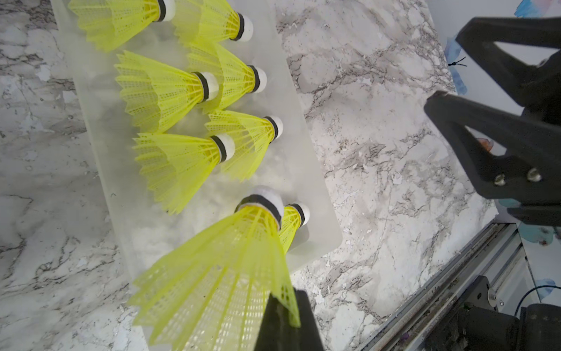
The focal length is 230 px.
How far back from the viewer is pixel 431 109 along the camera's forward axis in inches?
5.61

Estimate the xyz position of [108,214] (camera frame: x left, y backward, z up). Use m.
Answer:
(0.139, -0.193, -0.029)

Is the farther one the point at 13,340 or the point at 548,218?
the point at 13,340

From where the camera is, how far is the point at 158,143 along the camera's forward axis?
0.518 ft

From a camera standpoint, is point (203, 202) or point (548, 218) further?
point (203, 202)

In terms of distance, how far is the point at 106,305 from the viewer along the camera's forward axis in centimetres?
18.4

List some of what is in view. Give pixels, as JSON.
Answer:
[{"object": "eighth shuttlecock", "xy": [228, 279]}]

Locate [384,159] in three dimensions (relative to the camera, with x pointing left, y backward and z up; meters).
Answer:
(-0.161, -0.363, 0.024)

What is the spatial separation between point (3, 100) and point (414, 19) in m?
0.629

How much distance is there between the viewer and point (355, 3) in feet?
1.297

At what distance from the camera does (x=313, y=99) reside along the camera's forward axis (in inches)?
12.43

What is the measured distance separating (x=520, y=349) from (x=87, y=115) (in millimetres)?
513

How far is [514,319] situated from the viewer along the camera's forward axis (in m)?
0.316

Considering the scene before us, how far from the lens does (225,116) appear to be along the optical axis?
7.63 inches

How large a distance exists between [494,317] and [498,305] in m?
0.145

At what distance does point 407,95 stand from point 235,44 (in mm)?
331

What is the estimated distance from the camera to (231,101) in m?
0.207
